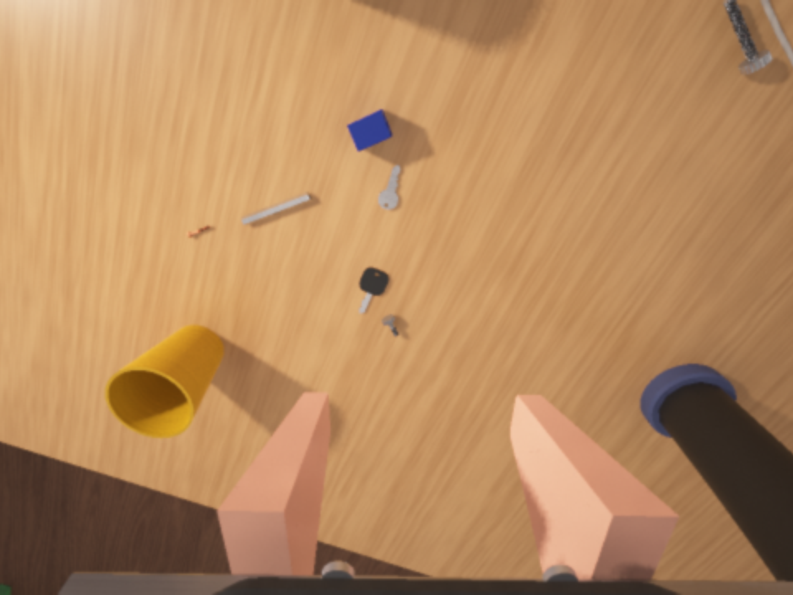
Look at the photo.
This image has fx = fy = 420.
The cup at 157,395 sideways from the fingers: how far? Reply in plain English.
The sideways correction needed to align the end effector with the cup at 157,395 is 25 centimeters left.
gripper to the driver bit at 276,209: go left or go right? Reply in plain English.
Relative to the end effector, the driver bit at 276,209 falls on the left.
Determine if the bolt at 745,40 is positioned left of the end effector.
No
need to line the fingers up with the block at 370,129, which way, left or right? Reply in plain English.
Relative to my fingers, the block at 370,129 is on my left.
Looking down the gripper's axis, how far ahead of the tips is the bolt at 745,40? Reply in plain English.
In the pointing direction, the distance still to close between the jaws and the bolt at 745,40 is 28 centimeters.
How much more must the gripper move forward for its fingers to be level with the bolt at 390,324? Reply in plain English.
The approach-axis offset between the TCP and the bolt at 390,324 is 29 centimeters.
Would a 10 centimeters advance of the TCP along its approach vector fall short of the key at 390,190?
Yes
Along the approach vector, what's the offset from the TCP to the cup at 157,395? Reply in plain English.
The fingertips would draw level with the cup at 157,395 after a forward move of 25 centimeters.
